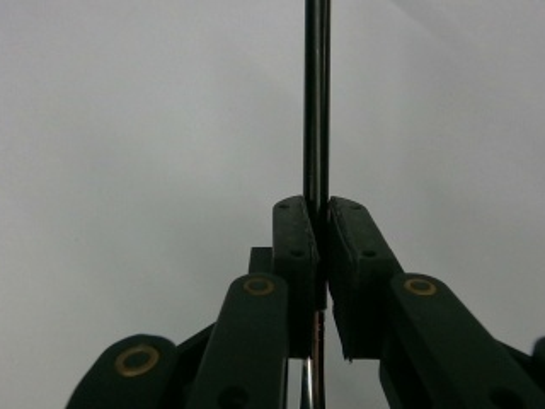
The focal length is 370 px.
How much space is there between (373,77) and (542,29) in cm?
8.5

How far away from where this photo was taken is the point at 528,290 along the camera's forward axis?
16.0cm

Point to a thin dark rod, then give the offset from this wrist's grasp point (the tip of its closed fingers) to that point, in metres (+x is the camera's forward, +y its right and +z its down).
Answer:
(315,103), offset (-0.025, -0.002, -0.032)

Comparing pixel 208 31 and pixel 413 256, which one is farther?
pixel 208 31

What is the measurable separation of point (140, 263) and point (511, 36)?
0.207 meters

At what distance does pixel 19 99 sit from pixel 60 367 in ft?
0.427

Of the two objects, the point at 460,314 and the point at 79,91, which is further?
the point at 79,91

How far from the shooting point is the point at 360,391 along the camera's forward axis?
15.8 cm

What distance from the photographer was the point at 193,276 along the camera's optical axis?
0.169 metres

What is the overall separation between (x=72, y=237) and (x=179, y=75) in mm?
93

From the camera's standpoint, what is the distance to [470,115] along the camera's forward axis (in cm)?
17.1

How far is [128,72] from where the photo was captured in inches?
7.26

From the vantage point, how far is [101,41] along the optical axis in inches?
7.38

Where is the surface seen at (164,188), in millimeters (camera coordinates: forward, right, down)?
(176, -51, -8)

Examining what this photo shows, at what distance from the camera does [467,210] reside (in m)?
0.166

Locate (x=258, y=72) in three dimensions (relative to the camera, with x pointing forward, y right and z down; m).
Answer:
(0.180, -0.007, -0.064)

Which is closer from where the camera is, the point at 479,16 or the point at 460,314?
the point at 460,314

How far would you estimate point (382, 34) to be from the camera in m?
0.179
